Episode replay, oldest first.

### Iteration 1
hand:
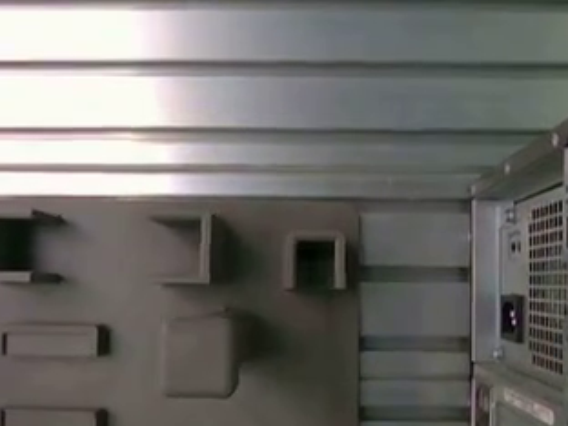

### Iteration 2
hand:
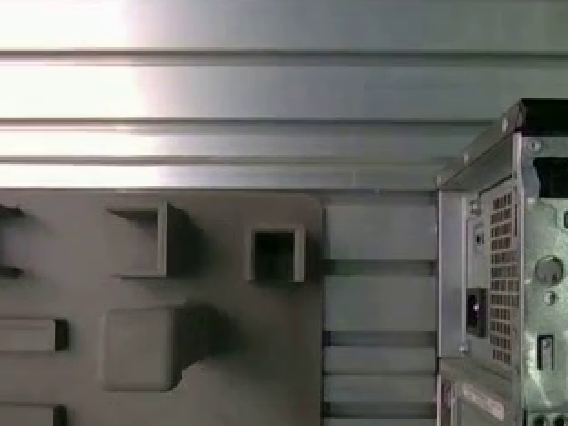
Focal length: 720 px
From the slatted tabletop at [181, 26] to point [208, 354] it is 0.189 meters.
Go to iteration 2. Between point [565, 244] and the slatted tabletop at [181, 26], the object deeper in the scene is the slatted tabletop at [181, 26].
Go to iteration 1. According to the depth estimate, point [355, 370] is 0.403 meters from the camera.
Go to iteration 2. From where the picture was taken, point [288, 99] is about 0.419 meters away.
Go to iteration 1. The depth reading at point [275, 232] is 0.413 meters.
